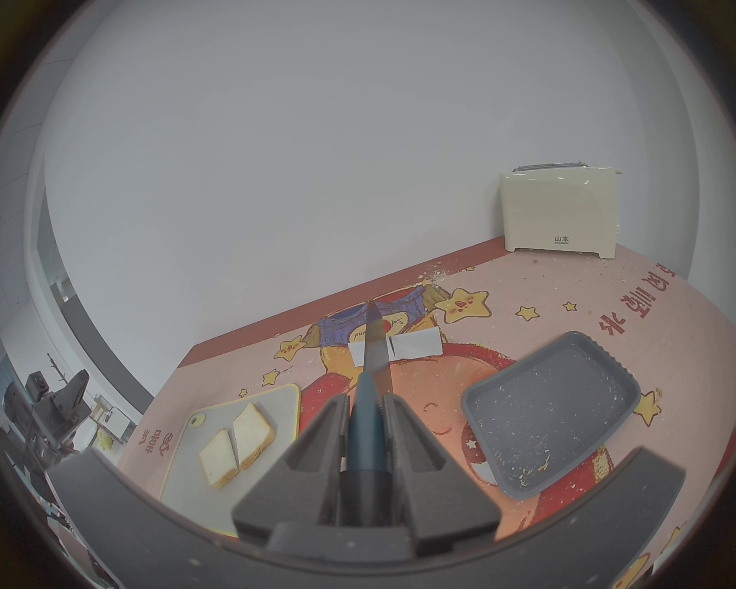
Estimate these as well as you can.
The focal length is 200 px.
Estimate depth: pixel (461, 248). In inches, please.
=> Looks like 17.4 inches.
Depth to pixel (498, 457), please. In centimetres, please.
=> Somewhere near 10.7 centimetres.
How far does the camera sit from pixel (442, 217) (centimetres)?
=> It's roughly 40.5 centimetres from the lens.
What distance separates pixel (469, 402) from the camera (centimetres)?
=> Close to 15.7 centimetres.
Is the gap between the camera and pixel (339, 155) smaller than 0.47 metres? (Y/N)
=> Y
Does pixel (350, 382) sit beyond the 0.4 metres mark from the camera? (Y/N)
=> N
